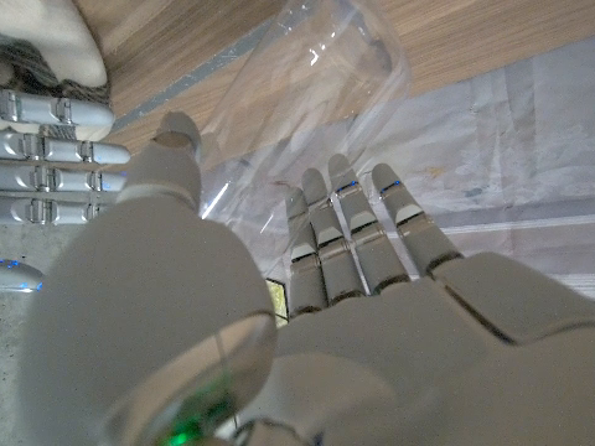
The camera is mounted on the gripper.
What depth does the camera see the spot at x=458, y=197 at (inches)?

15.8 inches

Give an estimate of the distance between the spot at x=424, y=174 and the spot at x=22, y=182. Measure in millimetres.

454 millimetres

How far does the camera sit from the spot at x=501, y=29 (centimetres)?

29.7 centimetres

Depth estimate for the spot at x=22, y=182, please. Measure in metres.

0.202 metres

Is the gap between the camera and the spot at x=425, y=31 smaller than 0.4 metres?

yes

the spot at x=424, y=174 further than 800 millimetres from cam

no

